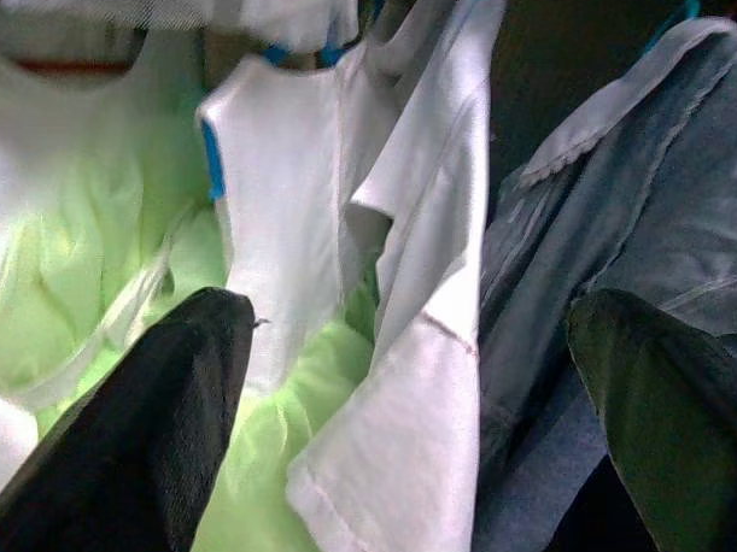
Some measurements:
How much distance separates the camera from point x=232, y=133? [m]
0.246 meters.

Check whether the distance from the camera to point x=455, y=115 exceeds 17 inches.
No.

